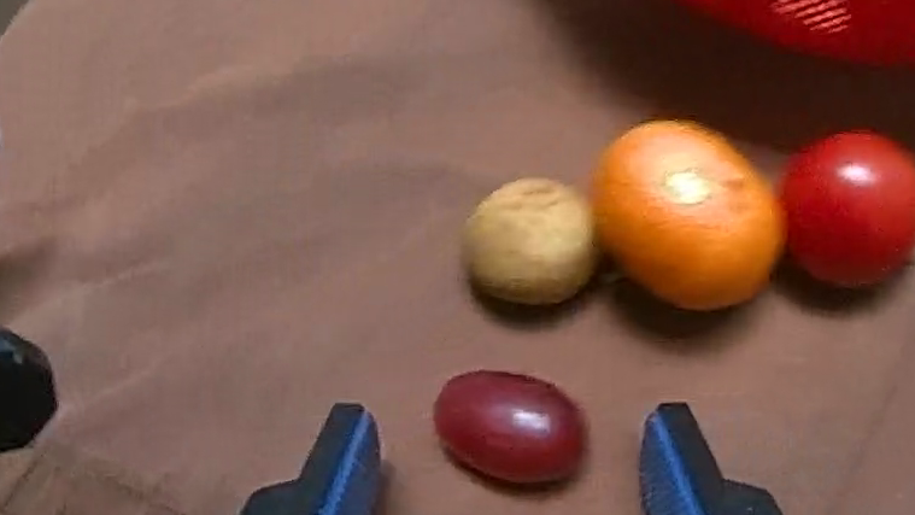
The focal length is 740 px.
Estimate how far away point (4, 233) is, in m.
0.185
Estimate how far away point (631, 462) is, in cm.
12.8
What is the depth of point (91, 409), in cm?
14.8
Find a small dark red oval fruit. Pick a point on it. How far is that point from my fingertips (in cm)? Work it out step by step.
Where the fingertips would meet: at (513, 439), depth ≈ 12.9 cm
Small dark red oval fruit: at (514, 429), depth ≈ 11.9 cm
Ahead = object depth − fingertip depth = 11.9 − 12.9 = -1.0 cm
Right of the fingertips ≈ 0.0 cm
Down from the fingertips ≈ -0.5 cm
Total distance = √(ahead² + right² + down²) = √((-1.0)² + 0.0² + (-0.5)²) = 1.1 cm
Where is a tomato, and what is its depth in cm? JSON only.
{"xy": [855, 195], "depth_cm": 12.2}
